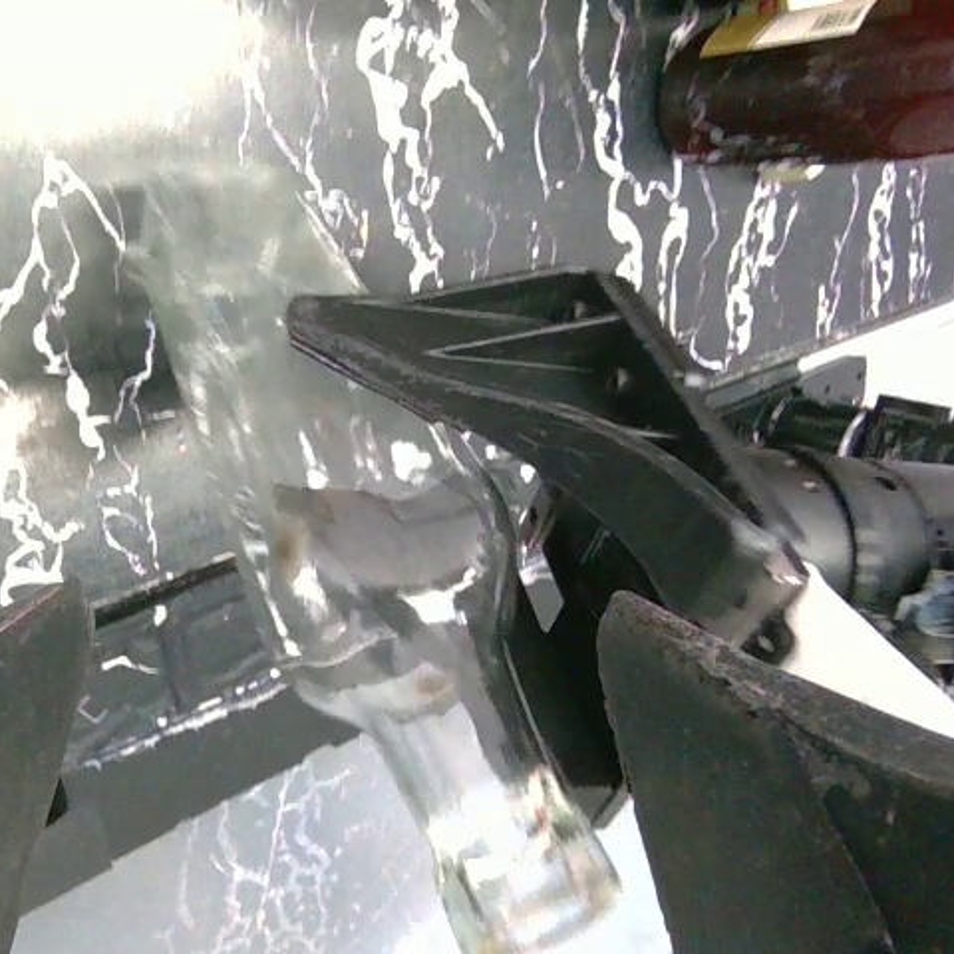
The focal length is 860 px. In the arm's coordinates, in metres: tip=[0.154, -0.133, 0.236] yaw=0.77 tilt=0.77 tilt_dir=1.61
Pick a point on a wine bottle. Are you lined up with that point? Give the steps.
Wine bottle: pixel (859, 80)
Where the gripper would land if lowered straight down: (22, 371)
Error right in the image: about 0.351 m
Error up in the image: about 0.115 m
Image right, in the arm's axes = (cos(yaw), sin(yaw)) = (cos(0.77), sin(0.77)) = (0.718, 0.696)
Image up, in the arm's axes = (-sin(yaw), cos(yaw)) = (-0.696, 0.718)
Move = error right * image right + error up * image up = 0.351 * (0.718, 0.696) + 0.115 * (-0.696, 0.718) = (0.172, 0.327) m
Goal = tip + move = (0.154, -0.133) + (0.172, 0.327) = (0.326, 0.194) m
Length of the move = sqrt(0.172^2 + 0.327^2) = 0.369 m
Lined up (within 0.02 m)? 0.369 >= 0.02, so no
